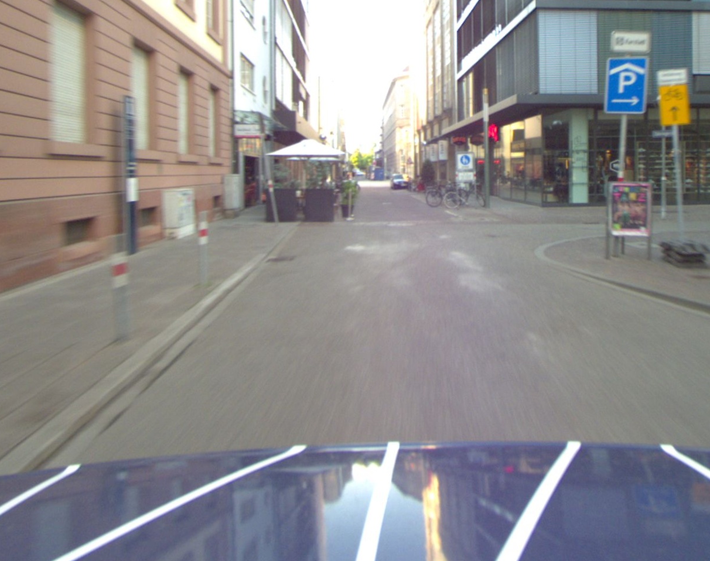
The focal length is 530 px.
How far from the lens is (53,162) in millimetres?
7649

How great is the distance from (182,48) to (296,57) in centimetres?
2327

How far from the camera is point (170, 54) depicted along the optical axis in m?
11.9

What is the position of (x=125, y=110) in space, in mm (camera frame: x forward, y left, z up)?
(9234, 3984, 3009)

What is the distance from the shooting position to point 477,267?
883cm

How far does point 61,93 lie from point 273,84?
18.7 m

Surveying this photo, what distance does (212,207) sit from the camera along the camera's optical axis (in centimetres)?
1582

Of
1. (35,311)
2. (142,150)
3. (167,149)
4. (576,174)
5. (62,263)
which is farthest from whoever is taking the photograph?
(576,174)

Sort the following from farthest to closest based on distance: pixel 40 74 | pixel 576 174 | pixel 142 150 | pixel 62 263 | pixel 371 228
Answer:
pixel 576 174 > pixel 371 228 > pixel 142 150 > pixel 62 263 > pixel 40 74

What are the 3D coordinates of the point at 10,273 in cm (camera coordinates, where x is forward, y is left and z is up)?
(701, 421, 16)

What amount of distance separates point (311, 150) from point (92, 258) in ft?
35.5

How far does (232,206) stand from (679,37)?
57.1 feet

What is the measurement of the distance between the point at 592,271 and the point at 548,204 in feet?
40.5

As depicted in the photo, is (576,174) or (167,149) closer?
(167,149)

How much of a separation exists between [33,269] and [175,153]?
585 cm

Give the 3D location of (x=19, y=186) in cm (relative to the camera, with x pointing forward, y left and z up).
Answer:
(708, 427, 127)

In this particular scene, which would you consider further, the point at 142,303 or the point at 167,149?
the point at 167,149

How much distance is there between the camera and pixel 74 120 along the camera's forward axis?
8.60 metres

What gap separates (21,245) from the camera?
283 inches

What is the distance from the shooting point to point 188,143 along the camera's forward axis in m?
14.0

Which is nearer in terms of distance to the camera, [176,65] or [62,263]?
[62,263]

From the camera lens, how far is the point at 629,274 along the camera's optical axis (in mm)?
7911

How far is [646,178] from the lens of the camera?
19.2 metres
